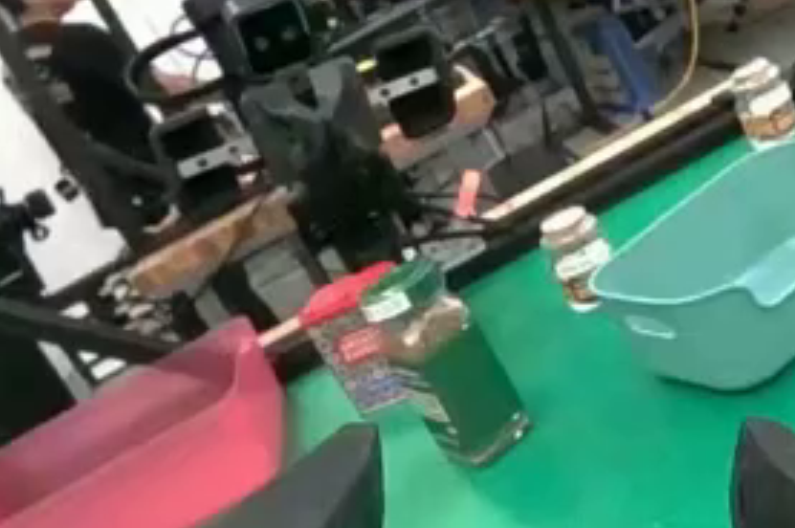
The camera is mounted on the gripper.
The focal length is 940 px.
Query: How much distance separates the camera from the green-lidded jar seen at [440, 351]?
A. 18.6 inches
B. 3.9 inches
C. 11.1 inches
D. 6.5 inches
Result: A
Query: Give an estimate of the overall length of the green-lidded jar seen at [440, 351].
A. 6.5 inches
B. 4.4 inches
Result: B
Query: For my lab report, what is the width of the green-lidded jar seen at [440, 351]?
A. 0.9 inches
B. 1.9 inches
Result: B
